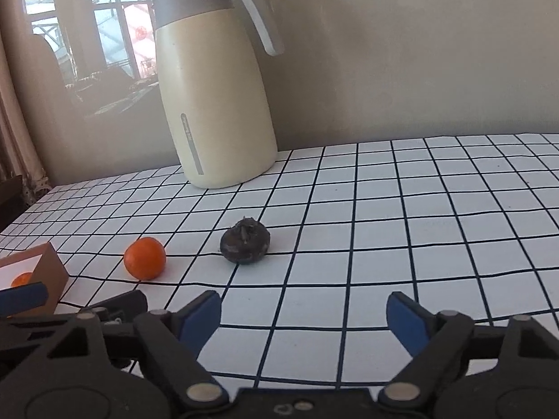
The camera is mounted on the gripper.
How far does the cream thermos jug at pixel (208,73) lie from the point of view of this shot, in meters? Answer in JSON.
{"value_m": 0.349}
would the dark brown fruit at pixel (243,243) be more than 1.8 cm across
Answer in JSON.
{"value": true}
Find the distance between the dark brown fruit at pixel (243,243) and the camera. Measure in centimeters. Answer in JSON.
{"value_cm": 27.0}
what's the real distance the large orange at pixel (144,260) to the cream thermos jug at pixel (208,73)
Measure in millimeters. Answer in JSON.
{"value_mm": 221}
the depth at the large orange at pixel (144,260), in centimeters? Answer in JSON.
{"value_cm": 26.5}
